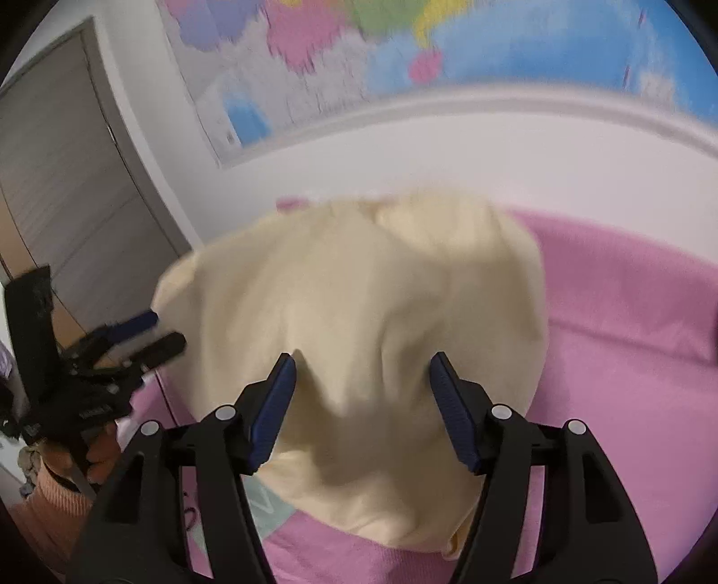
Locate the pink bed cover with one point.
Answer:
(619,314)

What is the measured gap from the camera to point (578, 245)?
0.167 metres

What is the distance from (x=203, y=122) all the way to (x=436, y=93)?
0.474 meters

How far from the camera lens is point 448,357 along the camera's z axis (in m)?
0.123

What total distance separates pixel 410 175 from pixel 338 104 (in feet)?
0.350

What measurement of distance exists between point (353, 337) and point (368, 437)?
0.149 ft

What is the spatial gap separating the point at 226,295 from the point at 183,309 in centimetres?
8.1

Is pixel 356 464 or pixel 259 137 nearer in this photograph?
pixel 356 464

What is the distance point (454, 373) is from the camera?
96 mm

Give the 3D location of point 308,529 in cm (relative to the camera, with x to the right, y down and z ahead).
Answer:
(-3.3, 14.4, 12.4)

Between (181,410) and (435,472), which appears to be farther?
(181,410)

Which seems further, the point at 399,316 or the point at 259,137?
the point at 259,137

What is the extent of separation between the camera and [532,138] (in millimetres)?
148

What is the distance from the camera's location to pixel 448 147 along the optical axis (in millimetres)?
202

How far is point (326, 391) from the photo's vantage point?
11.8cm

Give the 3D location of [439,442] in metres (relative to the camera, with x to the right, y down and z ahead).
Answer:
(0.033, 0.062, 0.103)

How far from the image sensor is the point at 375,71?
0.592ft

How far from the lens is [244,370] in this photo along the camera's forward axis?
0.135m
